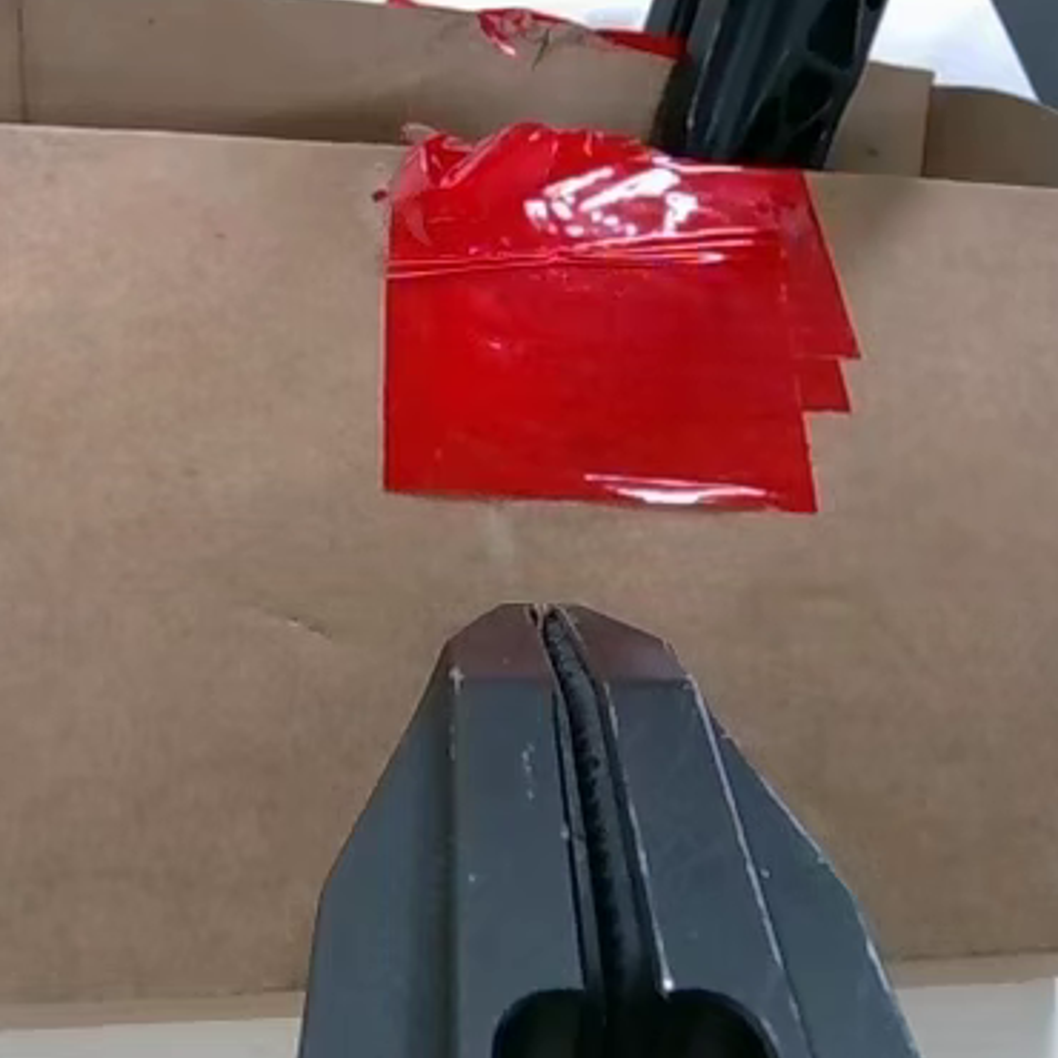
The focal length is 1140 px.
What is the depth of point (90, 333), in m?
0.117
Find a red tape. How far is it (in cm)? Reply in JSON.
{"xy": [619, 321], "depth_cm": 12.7}
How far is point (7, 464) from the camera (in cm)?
11.0
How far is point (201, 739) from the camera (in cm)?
9.9
